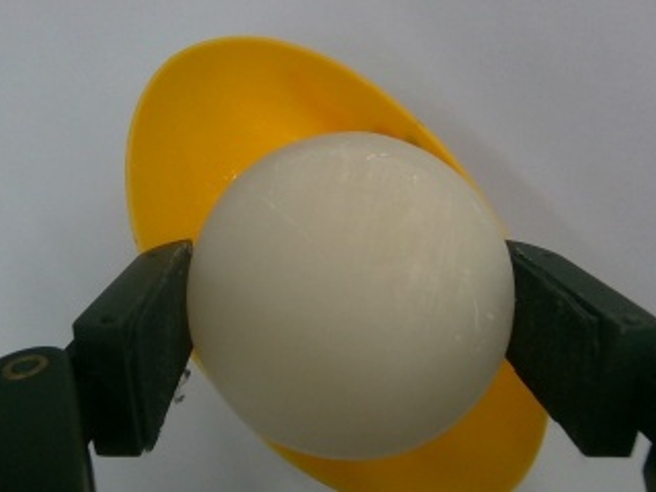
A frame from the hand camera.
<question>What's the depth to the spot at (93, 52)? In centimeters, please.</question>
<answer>17.9 centimeters</answer>
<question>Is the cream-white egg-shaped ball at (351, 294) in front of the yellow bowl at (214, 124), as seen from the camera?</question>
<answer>yes</answer>
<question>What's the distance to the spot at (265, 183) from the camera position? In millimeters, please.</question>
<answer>83 millimeters</answer>
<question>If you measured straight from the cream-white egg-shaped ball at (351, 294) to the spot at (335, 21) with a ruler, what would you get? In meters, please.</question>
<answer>0.133 meters</answer>
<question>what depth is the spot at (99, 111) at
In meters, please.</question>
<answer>0.175 meters</answer>
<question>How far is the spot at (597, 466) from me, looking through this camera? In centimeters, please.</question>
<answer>14.3 centimeters</answer>
